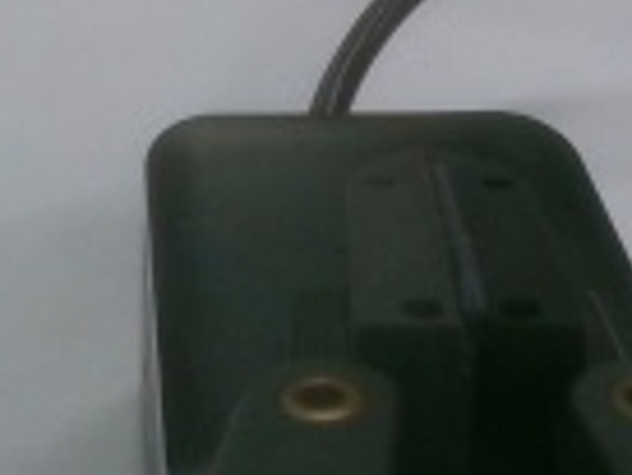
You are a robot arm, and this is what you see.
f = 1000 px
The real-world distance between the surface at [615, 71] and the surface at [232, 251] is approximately 0.176 metres.
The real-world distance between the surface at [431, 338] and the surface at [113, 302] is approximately 0.114 metres.
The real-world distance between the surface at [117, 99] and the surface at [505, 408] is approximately 0.155 metres.
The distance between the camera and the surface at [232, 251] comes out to 0.097 metres.
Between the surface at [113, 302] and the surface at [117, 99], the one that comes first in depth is the surface at [113, 302].
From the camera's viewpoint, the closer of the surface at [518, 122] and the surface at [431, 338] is the surface at [431, 338].
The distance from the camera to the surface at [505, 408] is 0.079 metres.
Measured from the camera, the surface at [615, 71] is 0.247 metres away.
